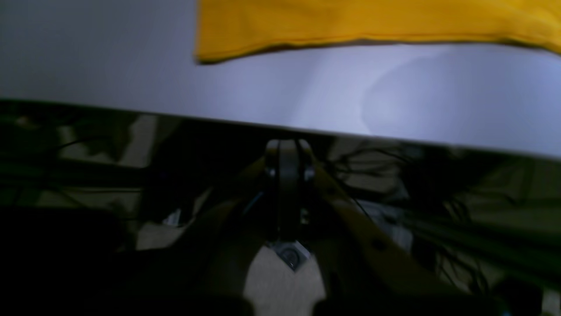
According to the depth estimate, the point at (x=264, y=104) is 177 mm from the camera.
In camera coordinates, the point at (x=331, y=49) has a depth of 173 mm.
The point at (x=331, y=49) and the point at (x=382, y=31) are 38 mm apart.
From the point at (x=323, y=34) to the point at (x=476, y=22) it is 103 mm.
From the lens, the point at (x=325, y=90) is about 170 mm away.
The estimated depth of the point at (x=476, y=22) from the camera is 159 mm.
